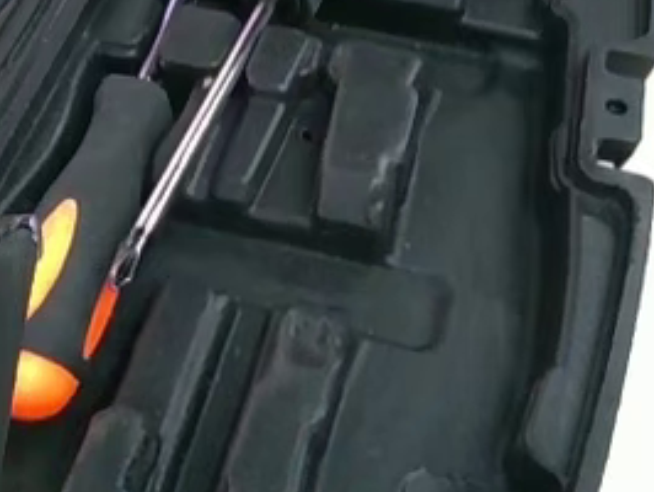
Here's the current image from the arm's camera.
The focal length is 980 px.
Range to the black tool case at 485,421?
8.0 in
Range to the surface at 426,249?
8.9 in
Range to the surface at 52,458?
7.4 in
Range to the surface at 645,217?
8.1 in
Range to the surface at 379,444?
7.9 in
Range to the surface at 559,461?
7.2 in
